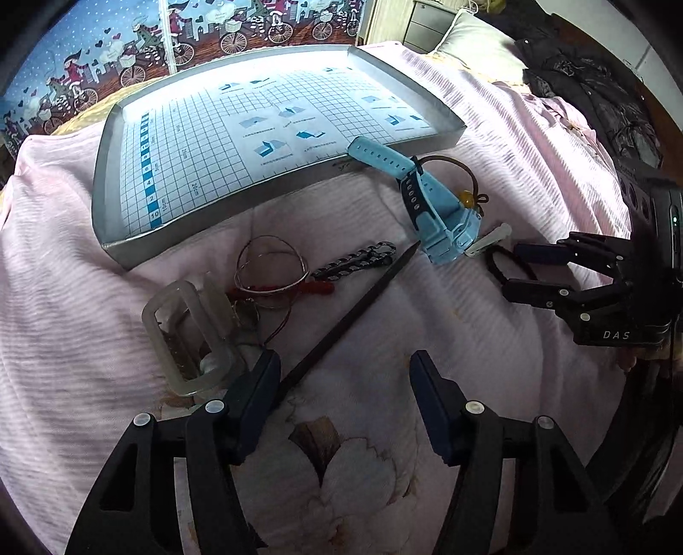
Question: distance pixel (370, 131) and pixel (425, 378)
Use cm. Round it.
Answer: 24 centimeters

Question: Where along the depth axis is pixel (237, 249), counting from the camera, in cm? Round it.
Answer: 16 centimeters

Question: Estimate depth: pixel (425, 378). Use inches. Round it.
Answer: 4 inches

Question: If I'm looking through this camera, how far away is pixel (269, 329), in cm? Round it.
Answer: 14 centimeters

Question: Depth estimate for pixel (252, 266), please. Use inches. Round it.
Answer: 6 inches

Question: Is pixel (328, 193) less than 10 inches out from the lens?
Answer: Yes

